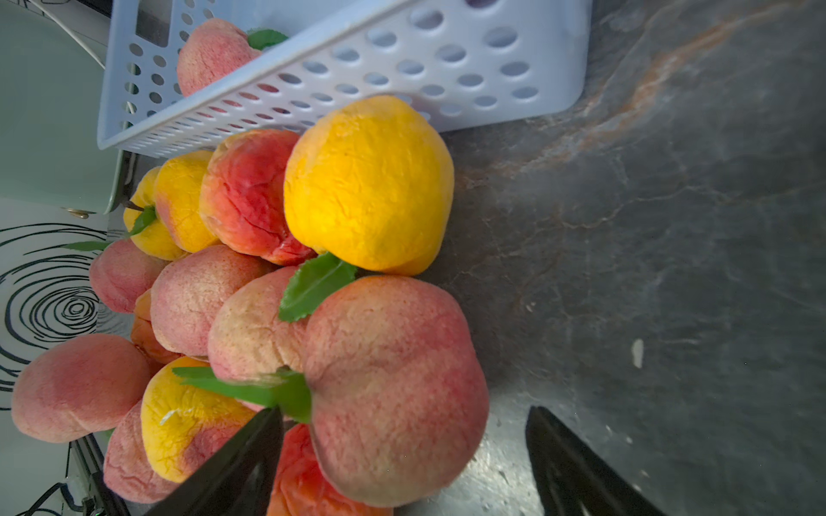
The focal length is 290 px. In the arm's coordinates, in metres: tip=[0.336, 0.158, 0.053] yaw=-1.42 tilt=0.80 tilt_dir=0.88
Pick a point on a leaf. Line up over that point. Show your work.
Leaf: at (295, 397)
Going straight down, the gripper lands at: (406, 421)
Gap right in the picture ≈ -0.026 m
Gap up in the picture ≈ 0.008 m
Picture right, in the arm's axes = (cos(yaw), sin(yaw)) = (cos(-1.42), sin(-1.42)) = (0.150, -0.989)
Picture up, in the arm's axes = (-sin(yaw), cos(yaw)) = (0.989, 0.150)
Move = gap right × picture right + gap up × picture up = -0.026 × (0.150, -0.989) + 0.008 × (0.989, 0.150) = (0.004, 0.027) m
Goal = tip + move = (0.336, 0.158) + (0.004, 0.027) = (0.340, 0.185) m
Length of the move = √(0.004² + 0.027²) = 0.027 m
Lined up to begin with (within 0.02 m)? 0.027 ≥ 0.02, so no
